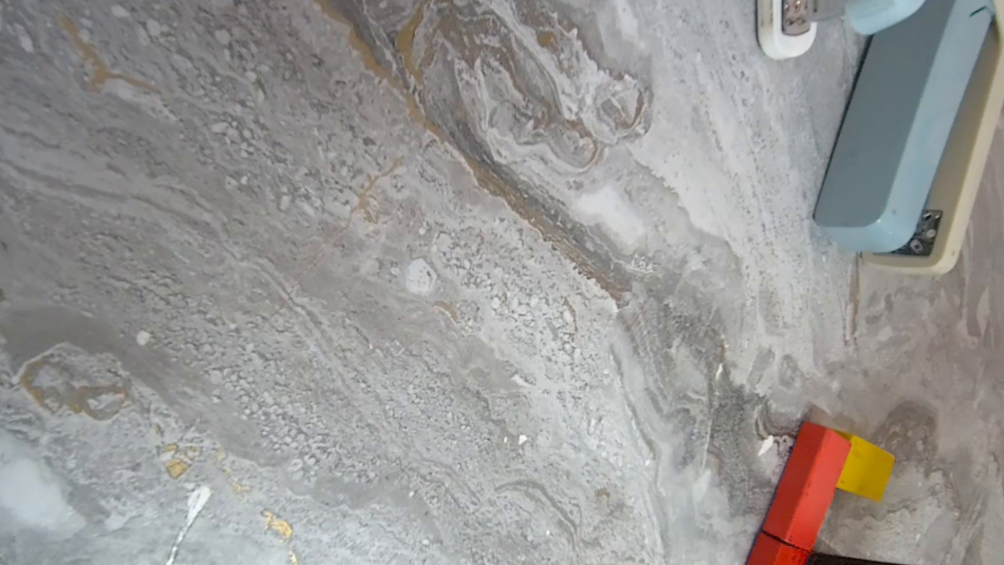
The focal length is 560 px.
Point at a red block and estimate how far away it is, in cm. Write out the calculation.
Location: (816, 461)
Endpoints: (785, 542), (829, 429)
Size in pixels = √((829 - 785)² + (542 - 429)²) = 121 px
Physical size ≈ 5.8 cm
Distance = focal length × physical size / size in pixels = 560 × 5.8 / 121 = 26.8 cm
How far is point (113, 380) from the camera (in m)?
0.136
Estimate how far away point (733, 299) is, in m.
0.248
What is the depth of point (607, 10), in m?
0.187
